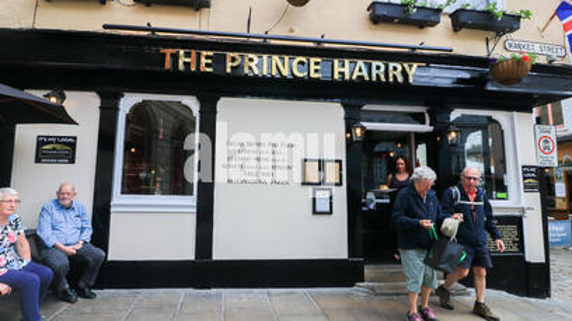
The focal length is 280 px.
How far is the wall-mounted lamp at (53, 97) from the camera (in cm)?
471.5
